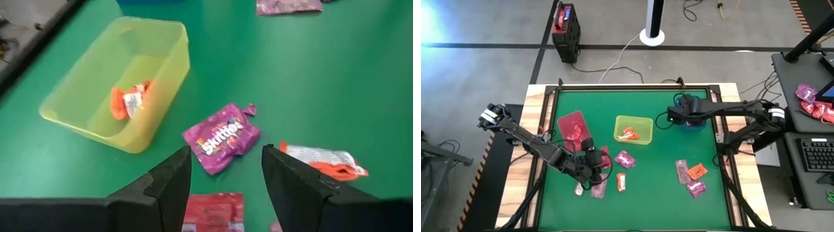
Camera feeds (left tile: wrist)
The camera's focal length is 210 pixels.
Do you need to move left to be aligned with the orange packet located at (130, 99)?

yep

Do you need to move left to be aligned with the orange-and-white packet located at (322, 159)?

nope

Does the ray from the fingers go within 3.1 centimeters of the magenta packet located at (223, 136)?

nope

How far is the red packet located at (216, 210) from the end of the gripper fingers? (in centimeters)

approximately 13.2 centimeters

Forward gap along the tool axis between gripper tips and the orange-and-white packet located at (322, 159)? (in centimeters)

approximately 8.9 centimeters

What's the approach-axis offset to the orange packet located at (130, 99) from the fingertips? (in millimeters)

approximately 168 millimeters

